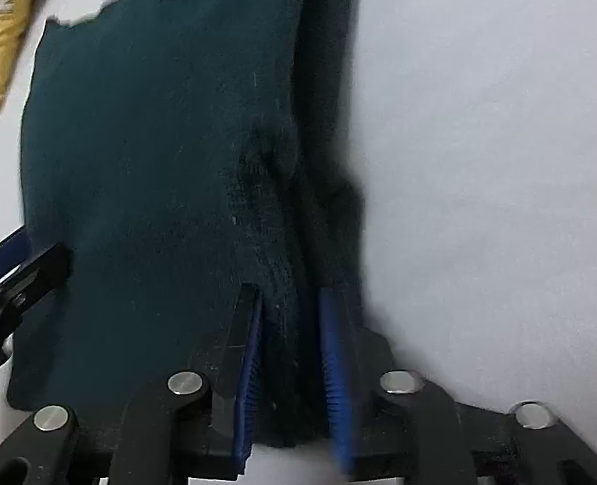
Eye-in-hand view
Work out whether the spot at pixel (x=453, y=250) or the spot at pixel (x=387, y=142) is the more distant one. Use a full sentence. Out of the spot at pixel (x=453, y=250) and the spot at pixel (x=387, y=142), the one further from the camera is the spot at pixel (x=387, y=142).
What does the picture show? A robot gripper with two blue-padded jaws is positioned around the edge of a dark green cloth on a white surface.
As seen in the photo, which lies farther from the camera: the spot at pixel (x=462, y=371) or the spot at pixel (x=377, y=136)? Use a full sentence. Between the spot at pixel (x=462, y=371) and the spot at pixel (x=377, y=136), the greater distance from the camera belongs to the spot at pixel (x=377, y=136).
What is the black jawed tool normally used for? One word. Gripping
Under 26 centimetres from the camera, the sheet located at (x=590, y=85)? yes
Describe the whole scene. A dark green, folded piece of fabric lies on a plain white surface. A black gripper with blue-lined fingers reaches in from the bottom, with part of another black and blue device at the left edge. A bit of something yellow shows in the top left corner.
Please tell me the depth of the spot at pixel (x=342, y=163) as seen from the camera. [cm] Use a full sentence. Relative to the camera, the spot at pixel (x=342, y=163) sits at a depth of 15.7 centimetres.
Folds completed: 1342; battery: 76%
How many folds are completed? 1342 folds
